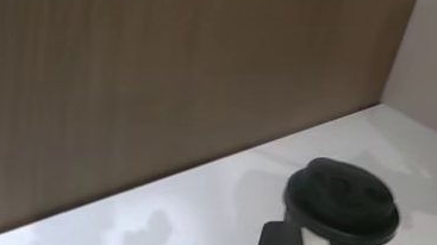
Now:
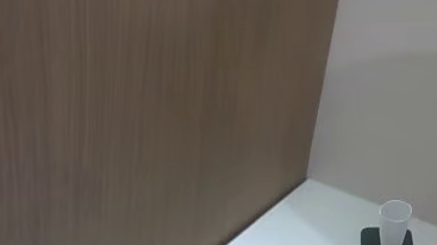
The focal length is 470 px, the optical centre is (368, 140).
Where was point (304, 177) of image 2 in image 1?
[377, 102]
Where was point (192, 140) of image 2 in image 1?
[305, 14]
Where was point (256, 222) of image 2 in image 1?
[333, 122]
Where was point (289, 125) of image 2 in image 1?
[377, 42]
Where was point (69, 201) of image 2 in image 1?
[218, 20]
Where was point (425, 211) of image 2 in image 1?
out of view
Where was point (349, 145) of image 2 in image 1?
[424, 76]
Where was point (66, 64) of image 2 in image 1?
out of view
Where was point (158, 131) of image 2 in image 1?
out of view
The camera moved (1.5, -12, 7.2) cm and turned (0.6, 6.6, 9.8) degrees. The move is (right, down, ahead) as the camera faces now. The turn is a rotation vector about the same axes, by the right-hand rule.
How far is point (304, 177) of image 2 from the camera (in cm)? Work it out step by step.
In image 1: (377, 102)
Lens distortion: small
With the camera's turn undone = (377, 102) rotated by (-0.6, -6.6, -9.8) degrees = (317, 110)
Disparity in y = 110 - 177 = -67 px
Pixels from centre = 110 - 140 = -30 px
Depth = (focal length × move down - pixels from centre × move ahead) / disparity = (470 × (-12) - (-30) × 7.2) / (-67) = (-5640 - (-216)) / (-67) = -5424 / (-67) = 81.0 cm
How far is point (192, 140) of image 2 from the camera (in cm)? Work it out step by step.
In image 1: (305, 14)
Lens distortion: small
With the camera's turn undone = (305, 14) rotated by (-0.6, -6.6, -9.8) degrees = (228, 34)
Disparity in y = 34 - 140 = -106 px
Pixels from centre = 34 - 140 = -106 px
Depth = (focal length × move down - pixels from centre × move ahead) / disparity = (470 × (-12) - (-106) × 7.2) / (-106) = (-5640 - (-763.2)) / (-106) = -4876.8 / (-106) = 46.0 cm
